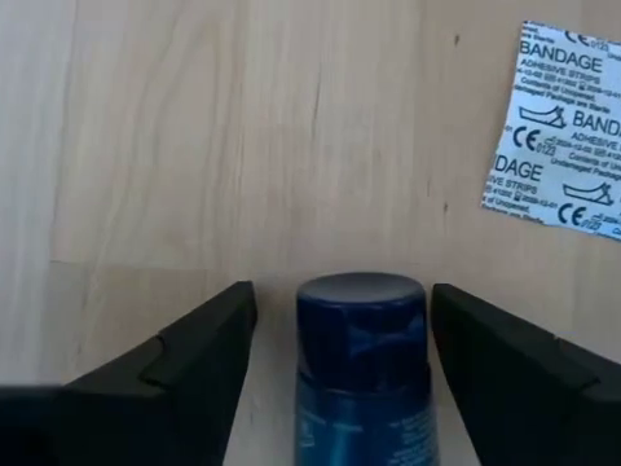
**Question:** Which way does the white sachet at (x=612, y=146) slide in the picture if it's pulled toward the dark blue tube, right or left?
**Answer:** Left.

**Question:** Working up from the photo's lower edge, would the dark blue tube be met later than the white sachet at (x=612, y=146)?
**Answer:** No.

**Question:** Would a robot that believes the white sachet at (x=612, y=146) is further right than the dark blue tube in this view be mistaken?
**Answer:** No.

